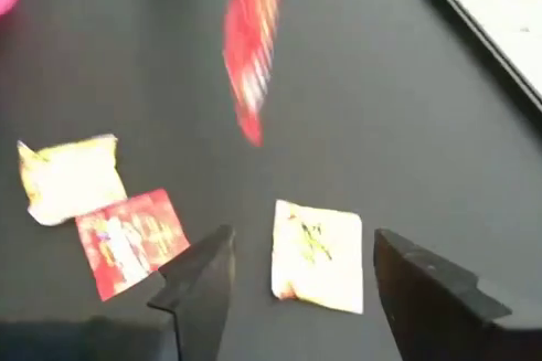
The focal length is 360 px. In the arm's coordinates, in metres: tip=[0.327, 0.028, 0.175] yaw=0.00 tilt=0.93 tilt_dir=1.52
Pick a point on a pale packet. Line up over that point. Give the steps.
Pale packet: pixel (317, 256)
Where the gripper would land: (273, 337)
Offset right in the image ≈ 0.035 m
Offset up in the image ≈ 0.062 m
Image right, in the arm's axes = (cos(yaw), sin(yaw)) = (cos(0.00), sin(0.00)) = (1.000, 0.000)
Image up, in the arm's axes = (-sin(yaw), cos(yaw)) = (0.000, 1.000)
Move = offset right · image right + offset up · image up = 0.035 · (1.000, 0.000) + 0.062 · (0.000, 1.000) = (0.035, 0.062) m
New position = tip + move = (0.327, 0.028) + (0.035, 0.062) = (0.362, 0.090) m
Distance to move = √(0.035² + 0.062²) = 0.071 m
Lined up already (within 0.02 m)? 0.071 ≥ 0.02, so no
